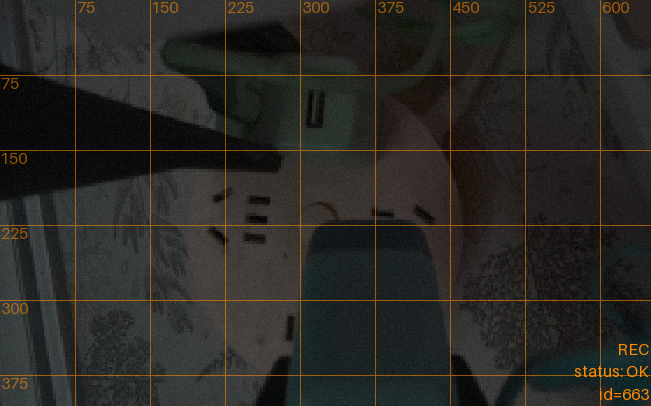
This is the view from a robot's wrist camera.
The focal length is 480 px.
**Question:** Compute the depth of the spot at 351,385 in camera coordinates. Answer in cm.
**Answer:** 7.4

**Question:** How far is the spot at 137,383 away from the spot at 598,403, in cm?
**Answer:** 19.0

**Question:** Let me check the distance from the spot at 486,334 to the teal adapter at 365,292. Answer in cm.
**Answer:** 11.9

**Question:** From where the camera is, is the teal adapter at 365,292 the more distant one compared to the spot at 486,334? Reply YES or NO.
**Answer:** NO

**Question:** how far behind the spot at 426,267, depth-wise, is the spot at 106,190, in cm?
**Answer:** 14.4

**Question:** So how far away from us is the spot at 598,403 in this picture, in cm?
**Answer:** 17.9

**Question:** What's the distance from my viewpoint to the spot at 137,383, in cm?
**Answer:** 23.9

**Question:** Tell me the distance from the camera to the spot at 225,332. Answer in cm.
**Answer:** 18.4

